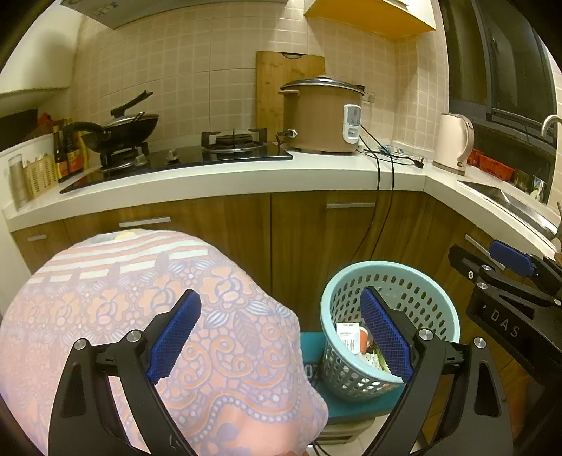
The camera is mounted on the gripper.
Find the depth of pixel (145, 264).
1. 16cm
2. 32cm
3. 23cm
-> 2. 32cm
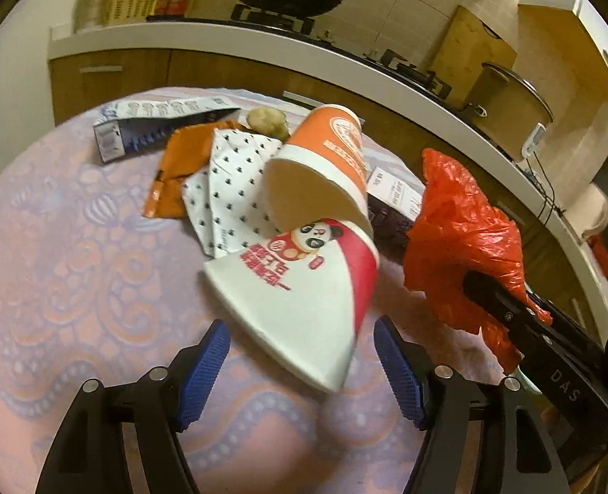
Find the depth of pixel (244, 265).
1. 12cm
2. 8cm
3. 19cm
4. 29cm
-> 1. 12cm
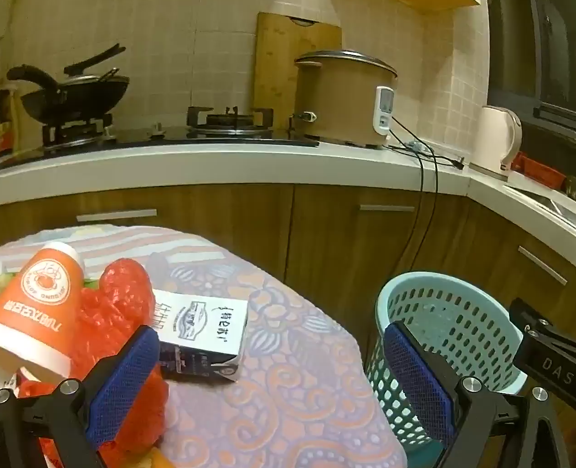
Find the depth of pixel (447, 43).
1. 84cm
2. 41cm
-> 1. 84cm
